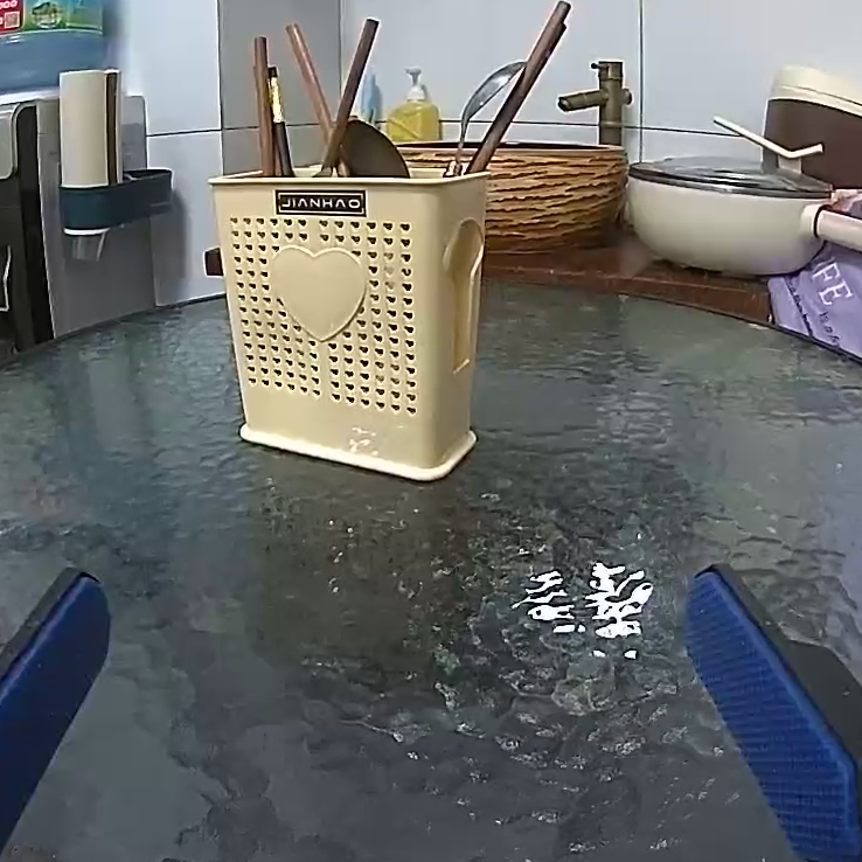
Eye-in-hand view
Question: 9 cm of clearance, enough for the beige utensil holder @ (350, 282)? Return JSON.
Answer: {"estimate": false}

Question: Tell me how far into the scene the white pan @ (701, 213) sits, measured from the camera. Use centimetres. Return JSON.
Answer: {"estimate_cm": 79.0}

